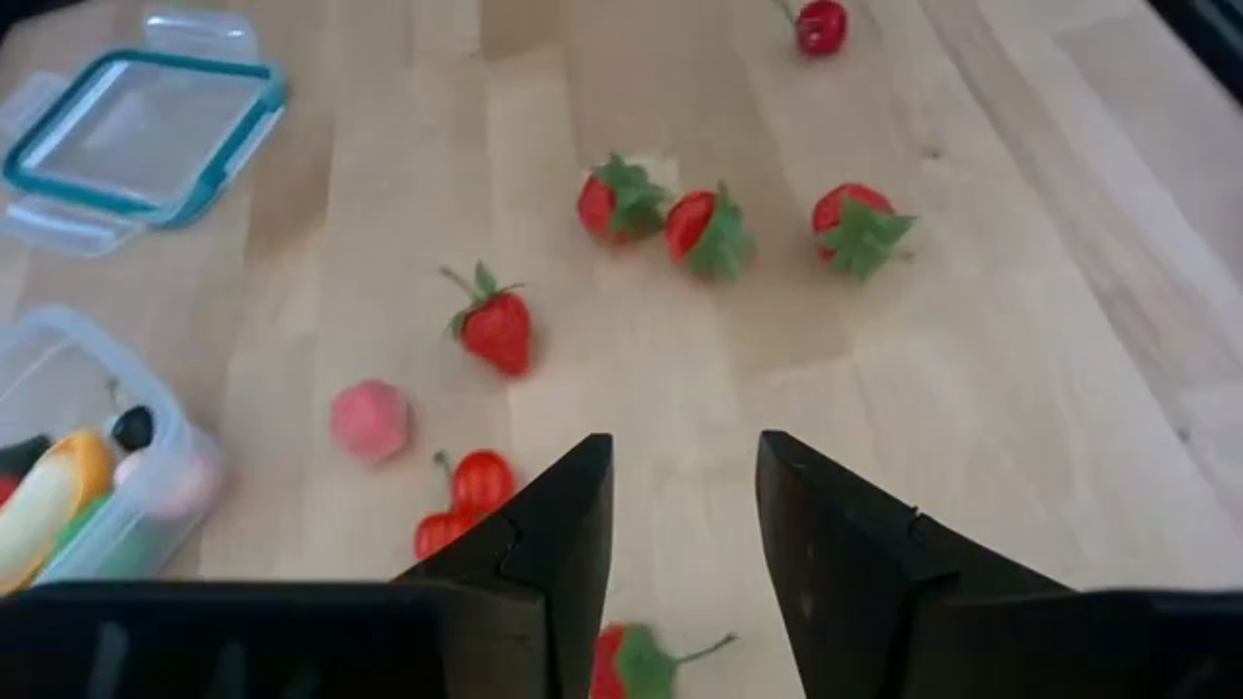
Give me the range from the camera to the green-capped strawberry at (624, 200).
10.5 in

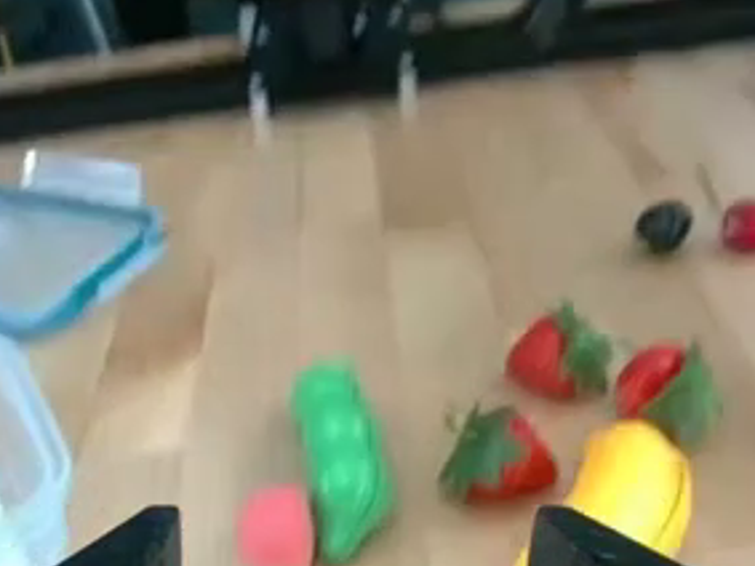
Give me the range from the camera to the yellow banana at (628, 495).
10.5 in

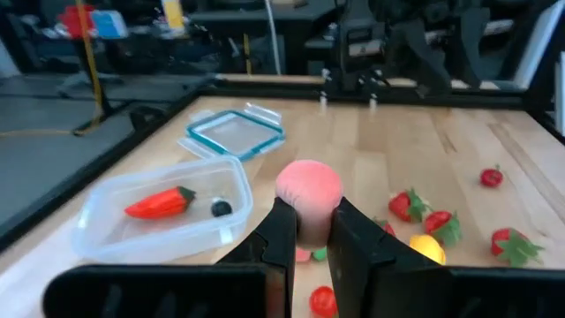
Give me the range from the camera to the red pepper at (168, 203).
13.5 in

